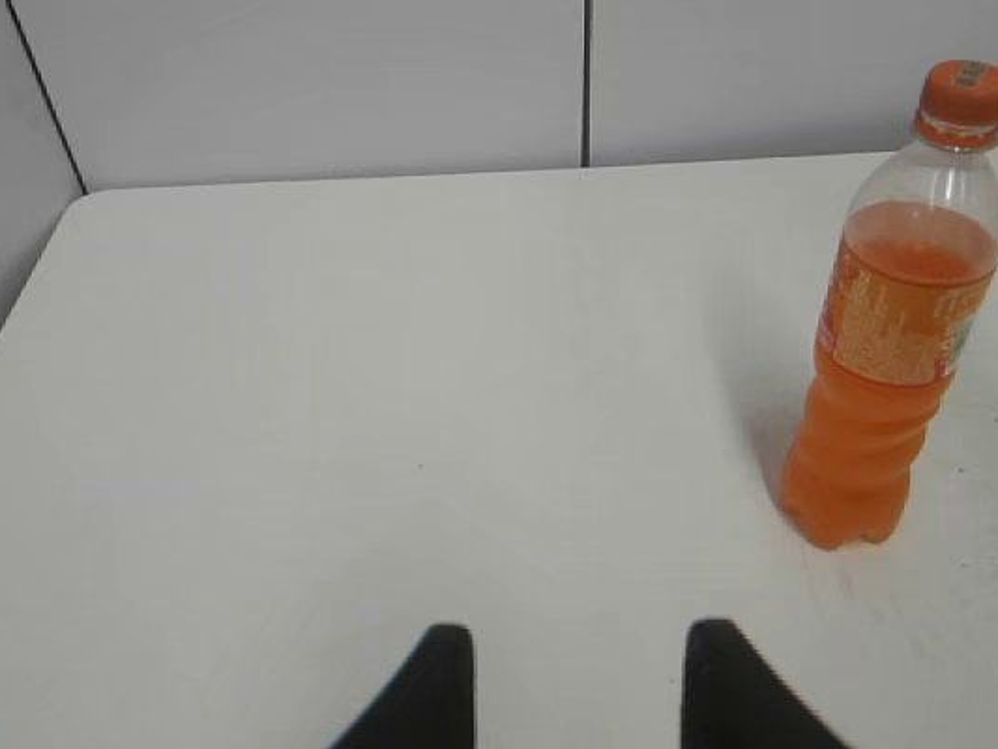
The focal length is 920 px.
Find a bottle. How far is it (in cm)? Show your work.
Location: (888, 358)
Endpoints: (831, 284), (973, 325)
Apparent size = sqrt((973 - 831)^2 + (325 - 284)^2) = 148 px
Real size: about 5.8 cm
Distance = focal length * real size / apparent size = 920 * 5.8 / 148 = 36.1 cm
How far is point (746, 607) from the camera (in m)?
0.433
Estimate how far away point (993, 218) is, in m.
0.349
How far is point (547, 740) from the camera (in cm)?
38.5
